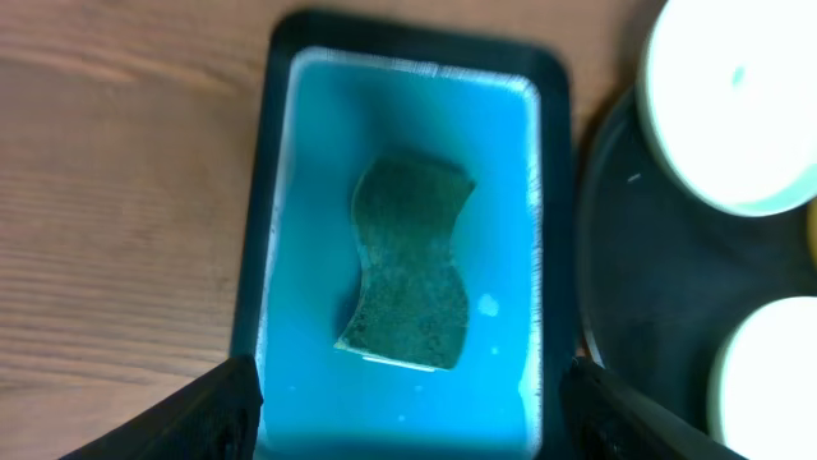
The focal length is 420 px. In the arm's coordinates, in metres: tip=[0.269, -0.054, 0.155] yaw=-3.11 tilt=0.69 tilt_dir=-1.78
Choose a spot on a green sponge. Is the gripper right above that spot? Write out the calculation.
Green sponge: at (406, 327)
Spot straight below the gripper: (361, 344)
Offset right in the image ~ 0.024 m
Offset up in the image ~ 0.009 m
Image right, in the arm's axes = (cos(yaw), sin(yaw)) = (cos(-3.11), sin(-3.11)) = (-1.000, -0.032)
Image up, in the arm's axes = (-sin(yaw), cos(yaw)) = (0.032, -1.000)
Move = offset right * image right + offset up * image up = 0.024 * (-1.000, -0.032) + 0.009 * (0.032, -1.000) = (-0.024, -0.010) m
Target = tip + move = (0.269, -0.054) + (-0.024, -0.010) = (0.245, -0.064) m
Distance to move = sqrt((-0.024)**2 + (-0.010)**2) = 0.026 m
Lined up (within 0.02 m)? 0.026 >= 0.02, so no
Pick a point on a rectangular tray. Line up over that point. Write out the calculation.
Rectangular tray: at (381, 88)
Spot straight below the gripper: (361, 344)
Offset right in the image ~ 0.008 m
Offset up in the image ~ 0.166 m
Image right, in the arm's axes = (cos(yaw), sin(yaw)) = (cos(-3.11), sin(-3.11)) = (-1.000, -0.032)
Image up, in the arm's axes = (-sin(yaw), cos(yaw)) = (0.032, -1.000)
Move = offset right * image right + offset up * image up = 0.008 * (-1.000, -0.032) + 0.166 * (0.032, -1.000) = (-0.003, -0.166) m
Target = tip + move = (0.269, -0.054) + (-0.003, -0.166) = (0.266, -0.220) m
Distance to move = sqrt((-0.003)**2 + (-0.166)**2) = 0.166 m
Lined up already (within 0.02 m)? 0.166 >= 0.02, so no
